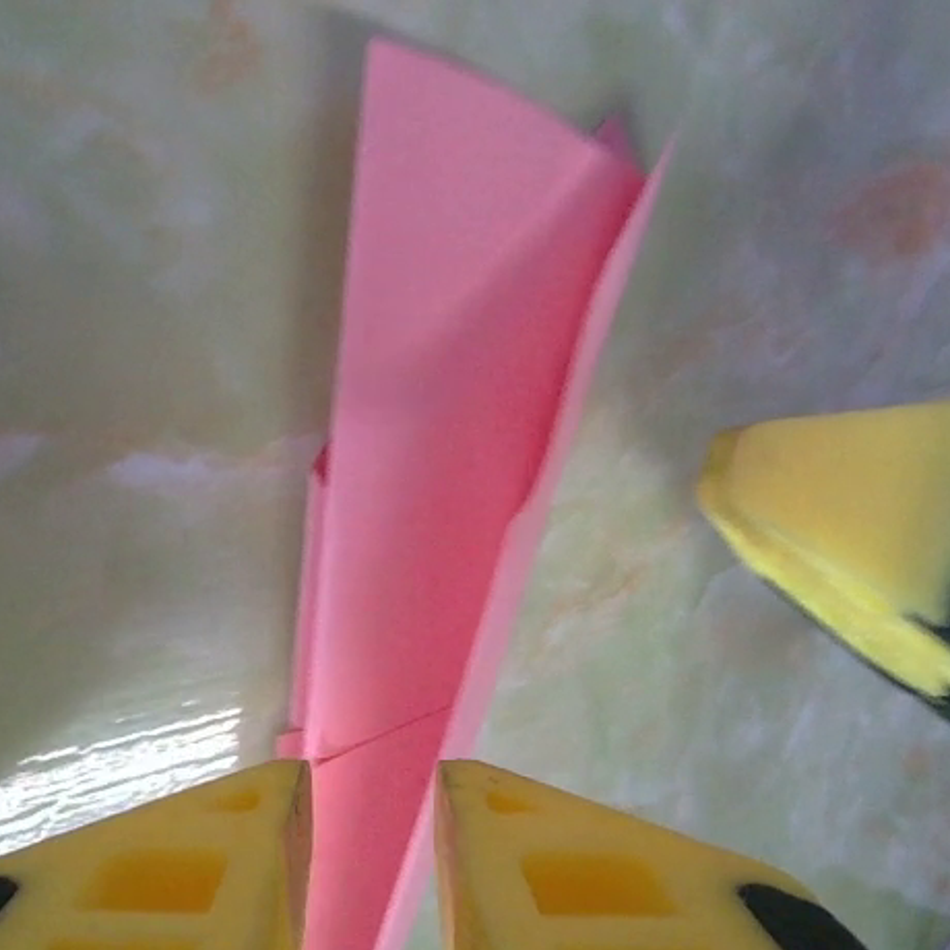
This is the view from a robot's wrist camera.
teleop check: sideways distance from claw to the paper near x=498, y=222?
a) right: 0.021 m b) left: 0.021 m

a)

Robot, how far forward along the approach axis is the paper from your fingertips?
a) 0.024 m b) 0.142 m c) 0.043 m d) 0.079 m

d)

